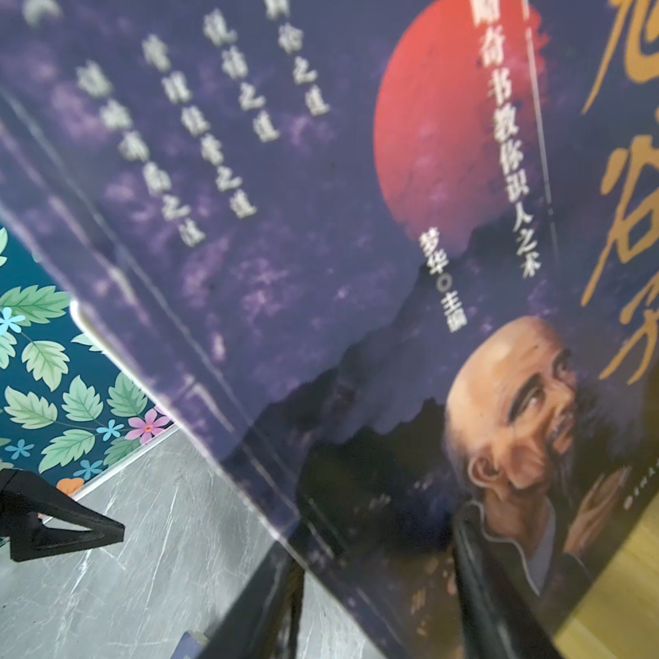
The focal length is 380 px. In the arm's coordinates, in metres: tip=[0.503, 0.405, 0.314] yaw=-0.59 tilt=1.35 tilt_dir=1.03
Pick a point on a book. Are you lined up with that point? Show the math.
Book: pixel (393, 225)
Going straight down, the gripper lands at: (370, 541)
Offset right in the image ≈ 0.020 m
Offset up in the image ≈ 0.021 m
Image right, in the arm's axes = (cos(yaw), sin(yaw)) = (cos(-0.59), sin(-0.59)) = (0.831, -0.556)
Image up, in the arm's axes = (-sin(yaw), cos(yaw)) = (0.556, 0.831)
Move = offset right × image right + offset up × image up = 0.020 × (0.831, -0.556) + 0.021 × (0.556, 0.831) = (0.028, 0.006) m
Goal = tip + move = (0.503, 0.405) + (0.028, 0.006) = (0.531, 0.411) m
Distance to move = √(0.028² + 0.006²) = 0.029 m
Lined up (within 0.02 m)? 0.029 ≥ 0.02, so no
